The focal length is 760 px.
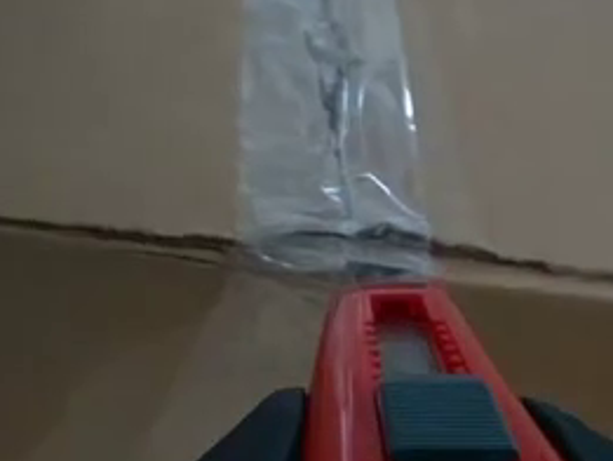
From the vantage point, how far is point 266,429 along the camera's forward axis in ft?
0.288

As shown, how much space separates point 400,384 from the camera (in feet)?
0.290

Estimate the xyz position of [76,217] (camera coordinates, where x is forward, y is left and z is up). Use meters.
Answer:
(0.167, 0.050, 0.003)

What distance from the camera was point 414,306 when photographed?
0.375 feet

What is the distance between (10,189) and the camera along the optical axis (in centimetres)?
16.7

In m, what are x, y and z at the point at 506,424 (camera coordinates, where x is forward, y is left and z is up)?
(0.080, -0.022, -0.021)

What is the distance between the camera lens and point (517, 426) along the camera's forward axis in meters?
0.081

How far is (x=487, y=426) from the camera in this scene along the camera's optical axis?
78 millimetres

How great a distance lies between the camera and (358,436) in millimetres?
81

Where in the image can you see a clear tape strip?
(329,128)

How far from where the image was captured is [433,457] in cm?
7.6
